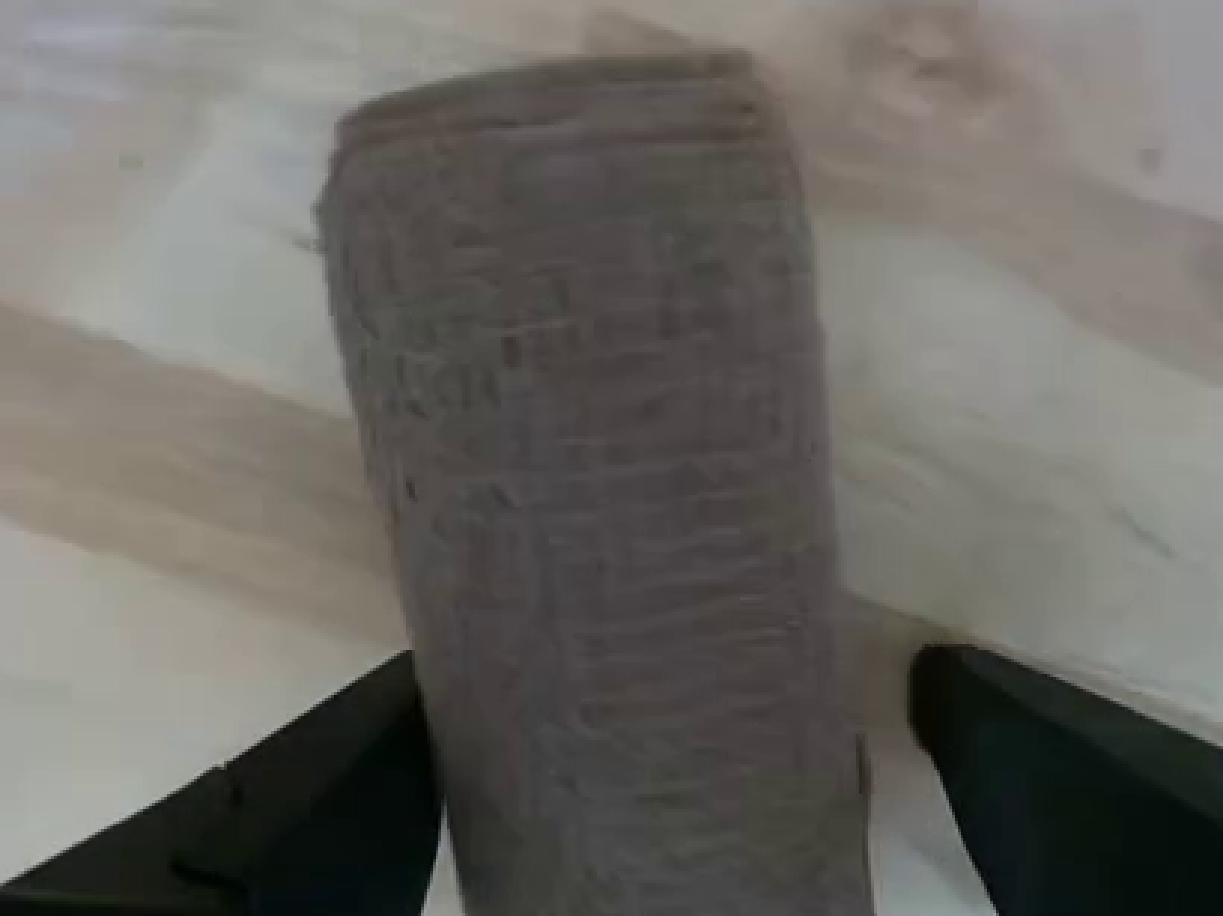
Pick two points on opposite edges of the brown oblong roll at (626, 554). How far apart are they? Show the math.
Actual span ≈ 3.9 cm
Edges: (401, 579), (831, 533)
Span in pixels = sqrt((831 - 401)^2 + (579 - 533)^2) = 432 px
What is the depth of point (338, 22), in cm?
9.7
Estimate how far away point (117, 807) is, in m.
0.133
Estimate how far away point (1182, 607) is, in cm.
10.4
